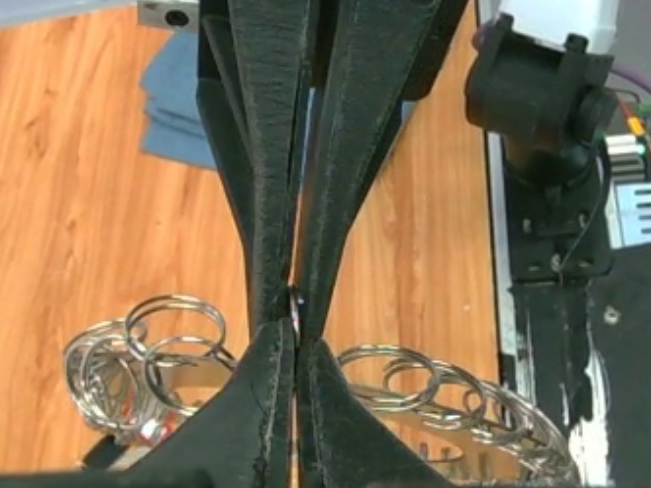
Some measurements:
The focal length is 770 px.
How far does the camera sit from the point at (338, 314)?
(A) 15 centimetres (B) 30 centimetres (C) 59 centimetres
C
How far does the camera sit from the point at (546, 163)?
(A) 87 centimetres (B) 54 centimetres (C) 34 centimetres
B
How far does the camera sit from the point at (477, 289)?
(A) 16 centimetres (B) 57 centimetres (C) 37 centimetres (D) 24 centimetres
B
